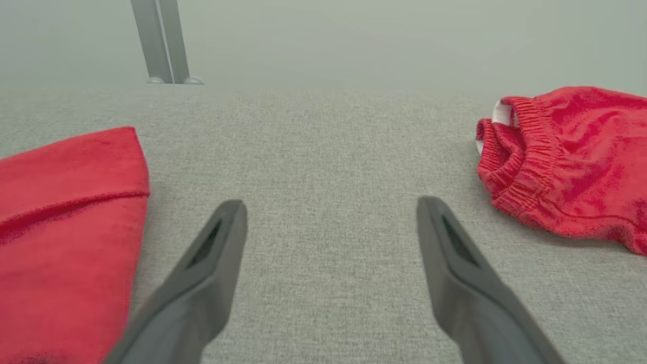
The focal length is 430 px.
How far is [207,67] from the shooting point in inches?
31.08

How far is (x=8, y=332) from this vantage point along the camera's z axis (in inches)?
6.71

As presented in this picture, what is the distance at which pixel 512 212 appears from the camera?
26.8 cm

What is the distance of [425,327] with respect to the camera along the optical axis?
0.699ft

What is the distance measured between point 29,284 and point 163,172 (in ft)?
0.428

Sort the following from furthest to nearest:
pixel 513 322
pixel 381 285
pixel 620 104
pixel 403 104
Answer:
pixel 403 104, pixel 620 104, pixel 381 285, pixel 513 322

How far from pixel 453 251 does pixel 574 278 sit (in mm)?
194

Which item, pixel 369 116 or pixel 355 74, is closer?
pixel 369 116

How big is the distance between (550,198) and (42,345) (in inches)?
10.43

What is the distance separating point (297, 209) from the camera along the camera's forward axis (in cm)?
27.6

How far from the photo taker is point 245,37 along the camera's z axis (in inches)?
29.79

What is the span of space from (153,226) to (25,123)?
198 mm

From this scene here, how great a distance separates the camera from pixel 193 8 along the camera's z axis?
28.63 inches

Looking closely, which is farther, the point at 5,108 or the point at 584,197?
the point at 5,108

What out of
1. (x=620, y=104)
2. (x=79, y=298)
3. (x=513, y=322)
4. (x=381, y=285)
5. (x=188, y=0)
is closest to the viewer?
(x=513, y=322)

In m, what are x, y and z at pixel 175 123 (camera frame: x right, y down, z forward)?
(-0.125, -0.049, 0.363)

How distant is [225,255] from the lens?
0.091 metres

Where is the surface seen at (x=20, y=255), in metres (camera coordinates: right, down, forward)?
(-0.139, 0.034, 0.194)

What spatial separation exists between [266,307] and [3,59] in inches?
33.31

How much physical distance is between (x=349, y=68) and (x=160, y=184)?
0.561m

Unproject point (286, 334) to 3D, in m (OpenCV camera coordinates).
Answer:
(-0.017, 0.074, 0.208)

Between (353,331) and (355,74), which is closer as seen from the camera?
(353,331)

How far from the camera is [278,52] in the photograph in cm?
77.1
